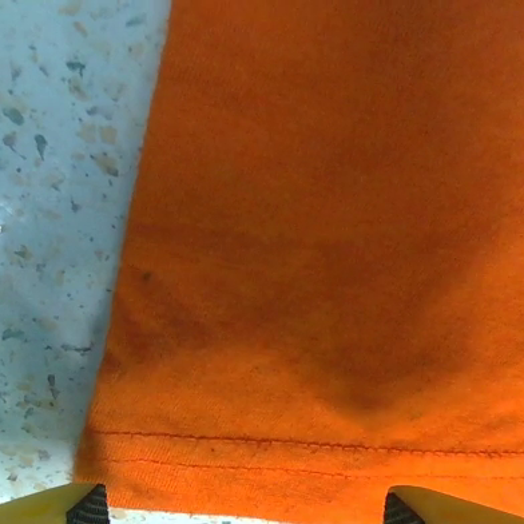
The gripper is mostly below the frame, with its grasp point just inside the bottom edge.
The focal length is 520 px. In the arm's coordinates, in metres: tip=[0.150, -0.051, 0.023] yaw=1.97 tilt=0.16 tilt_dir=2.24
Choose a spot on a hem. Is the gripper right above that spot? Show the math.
Hem: at (342, 461)
Where the gripper would land: (231, 456)
Gap right in the picture ~ 0.023 m
Gap up in the picture ~ -0.004 m
Picture right, in the arm's axes = (cos(yaw), sin(yaw)) = (cos(1.97), sin(1.97)) = (-0.389, 0.921)
Picture up, in the arm's axes = (-sin(yaw), cos(yaw)) = (-0.921, -0.389)
Move = gap right * picture right + gap up * picture up = 0.023 * (-0.389, 0.921) + (-0.004) * (-0.921, -0.389) = (-0.005, 0.023) m
Target = tip + move = (0.150, -0.051) + (-0.005, 0.023) = (0.145, -0.028) m
Distance to move = sqrt((-0.005)**2 + 0.023**2) = 0.024 m
Lined up (within 0.02 m)? 0.024 >= 0.02, so no
